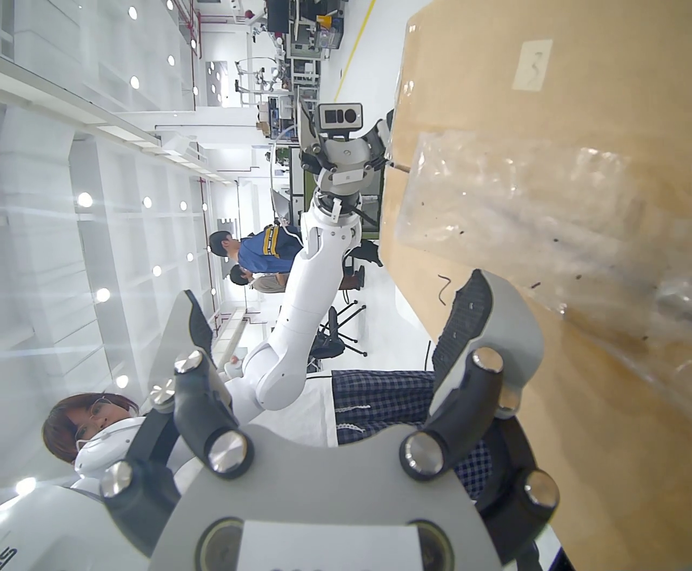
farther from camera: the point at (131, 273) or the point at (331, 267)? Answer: the point at (131, 273)
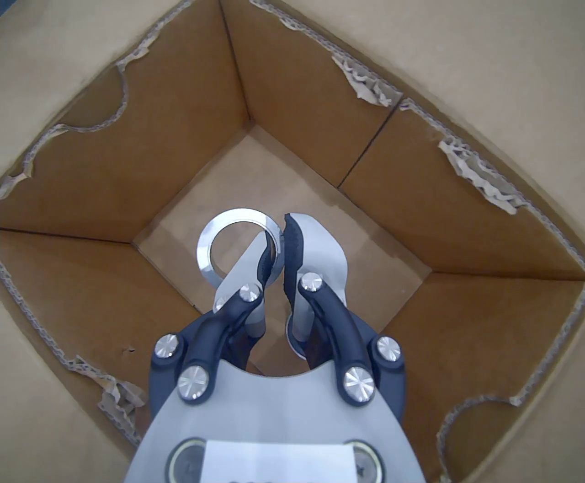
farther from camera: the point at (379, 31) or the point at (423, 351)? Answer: the point at (423, 351)
